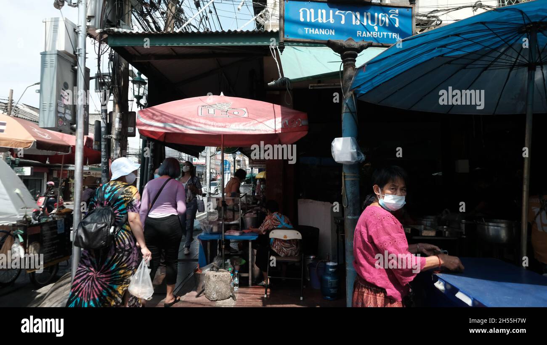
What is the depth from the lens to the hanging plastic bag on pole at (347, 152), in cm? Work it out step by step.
Edges: (331, 154), (364, 155)
Actual span across the view ≈ 31.7 cm
Span in pixels = √((364 − 331)² + (155 − 154)²) = 33 px
Focal length ≈ 290 px
Distance from the camera = focal length × actual span ÷ span in pixels = 290 × 31.7 ÷ 33 = 278.6 cm
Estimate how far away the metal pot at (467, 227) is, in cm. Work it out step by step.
Edges: (467, 220), (467, 236)
Actual span across the view ≈ 26.0 cm
Span in pixels = 236 − 220 = 16 px
Distance from the camera = focal length × actual span ÷ span in pixels = 290 × 26.0 ÷ 16 = 471.2 cm
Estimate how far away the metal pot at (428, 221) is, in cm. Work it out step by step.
Edges: (418, 221), (438, 221)
Actual span across the view ≈ 31.9 cm
Span in pixels = 438 − 418 = 20 px
Distance from the camera = focal length × actual span ÷ span in pixels = 290 × 31.9 ÷ 20 = 462.6 cm
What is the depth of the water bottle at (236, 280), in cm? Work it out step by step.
Edges: (236, 270), (236, 291)
Actual span across the view ≈ 34.2 cm
Span in pixels = 291 − 270 = 21 px
Distance from the camera = focal length × actual span ÷ span in pixels = 290 × 34.2 ÷ 21 = 472.3 cm
